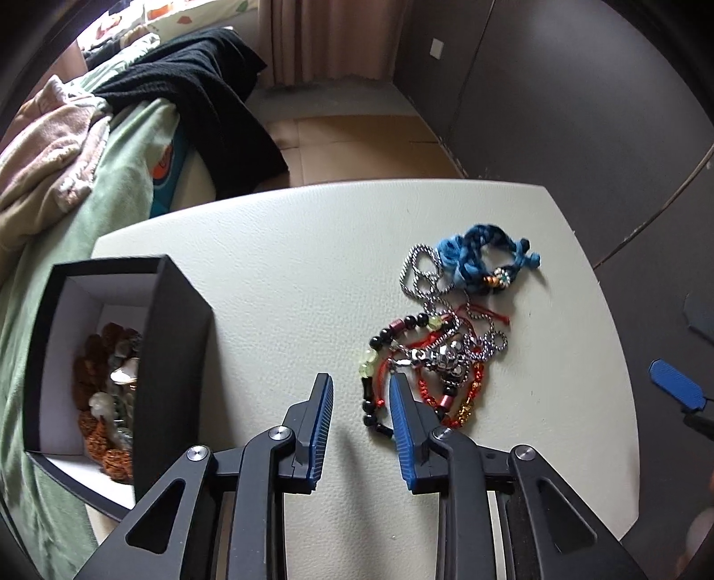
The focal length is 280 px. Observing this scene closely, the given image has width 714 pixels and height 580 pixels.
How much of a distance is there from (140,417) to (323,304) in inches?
4.20

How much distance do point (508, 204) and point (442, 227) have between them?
0.076 m

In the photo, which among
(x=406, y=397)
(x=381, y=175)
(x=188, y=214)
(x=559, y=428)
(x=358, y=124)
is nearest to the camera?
(x=406, y=397)

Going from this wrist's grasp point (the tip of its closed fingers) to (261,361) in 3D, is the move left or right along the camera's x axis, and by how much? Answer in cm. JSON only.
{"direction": "left", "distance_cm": 5.0}

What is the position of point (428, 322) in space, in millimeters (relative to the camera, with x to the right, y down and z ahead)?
(37, 7, 144)

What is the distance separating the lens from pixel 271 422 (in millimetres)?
122

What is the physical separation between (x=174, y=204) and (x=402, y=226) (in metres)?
0.428

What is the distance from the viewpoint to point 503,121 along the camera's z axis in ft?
1.829

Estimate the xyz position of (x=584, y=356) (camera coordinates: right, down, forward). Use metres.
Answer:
(0.163, 0.033, 0.148)

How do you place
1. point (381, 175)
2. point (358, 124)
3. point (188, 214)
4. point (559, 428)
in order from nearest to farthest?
point (559, 428), point (188, 214), point (381, 175), point (358, 124)

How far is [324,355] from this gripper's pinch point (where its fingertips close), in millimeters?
22

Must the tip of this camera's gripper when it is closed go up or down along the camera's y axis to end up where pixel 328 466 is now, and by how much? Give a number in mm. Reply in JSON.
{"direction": "down", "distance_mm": 41}

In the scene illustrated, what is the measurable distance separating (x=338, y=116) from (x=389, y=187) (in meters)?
1.021

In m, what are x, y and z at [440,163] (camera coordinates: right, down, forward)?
(0.286, -0.518, 0.842)

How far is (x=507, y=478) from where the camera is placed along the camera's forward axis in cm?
6.1

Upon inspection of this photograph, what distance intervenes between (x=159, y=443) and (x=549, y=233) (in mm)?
288

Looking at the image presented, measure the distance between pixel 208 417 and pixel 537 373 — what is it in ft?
0.628

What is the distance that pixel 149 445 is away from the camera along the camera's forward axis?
0.229 feet

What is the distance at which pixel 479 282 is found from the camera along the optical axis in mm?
144

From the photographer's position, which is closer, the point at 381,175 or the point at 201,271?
the point at 201,271

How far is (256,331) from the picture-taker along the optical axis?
0.457 feet

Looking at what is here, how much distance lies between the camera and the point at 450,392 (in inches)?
5.18

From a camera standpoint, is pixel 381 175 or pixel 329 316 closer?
pixel 329 316

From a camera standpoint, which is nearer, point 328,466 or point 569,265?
point 328,466

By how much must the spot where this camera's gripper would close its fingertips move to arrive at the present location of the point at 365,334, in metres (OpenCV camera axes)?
(0.004, -0.022, 0.013)

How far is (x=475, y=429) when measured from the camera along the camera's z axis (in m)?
0.129

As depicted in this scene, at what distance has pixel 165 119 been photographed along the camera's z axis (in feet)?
0.920
